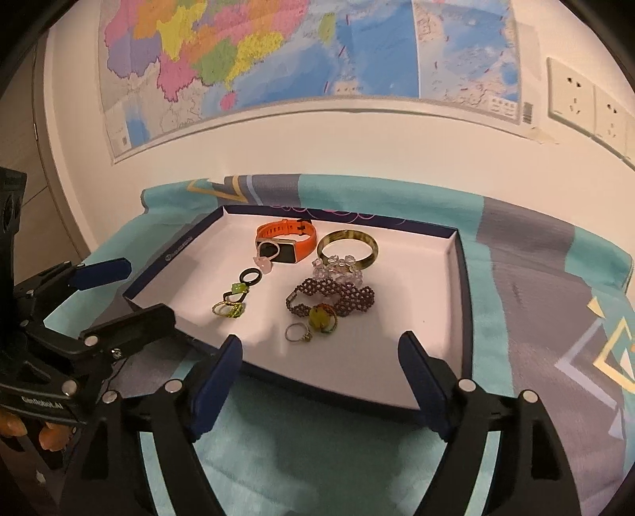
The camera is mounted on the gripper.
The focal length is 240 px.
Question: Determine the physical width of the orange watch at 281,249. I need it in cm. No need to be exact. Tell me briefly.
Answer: The orange watch at 281,249 is approximately 6 centimeters in width.

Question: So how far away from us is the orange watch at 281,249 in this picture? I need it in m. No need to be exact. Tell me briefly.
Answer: The camera is separated from the orange watch at 281,249 by 0.24 meters.

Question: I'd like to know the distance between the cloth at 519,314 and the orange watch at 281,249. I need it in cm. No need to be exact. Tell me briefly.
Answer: The Euclidean distance from the cloth at 519,314 to the orange watch at 281,249 measures 24 centimeters.

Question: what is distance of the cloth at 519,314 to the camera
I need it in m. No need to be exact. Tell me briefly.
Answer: The range from the camera to the cloth at 519,314 is 0.16 meters.

